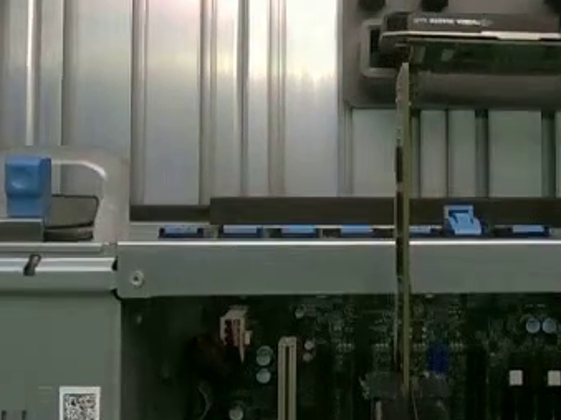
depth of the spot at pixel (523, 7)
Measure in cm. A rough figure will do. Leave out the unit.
36

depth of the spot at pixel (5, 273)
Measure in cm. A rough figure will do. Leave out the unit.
22

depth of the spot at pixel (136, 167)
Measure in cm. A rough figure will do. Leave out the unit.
38

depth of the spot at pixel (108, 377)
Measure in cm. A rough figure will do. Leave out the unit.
22

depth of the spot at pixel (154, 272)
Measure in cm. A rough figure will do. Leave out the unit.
21

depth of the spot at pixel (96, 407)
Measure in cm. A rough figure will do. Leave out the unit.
22

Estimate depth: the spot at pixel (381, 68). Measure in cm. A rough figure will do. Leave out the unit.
33

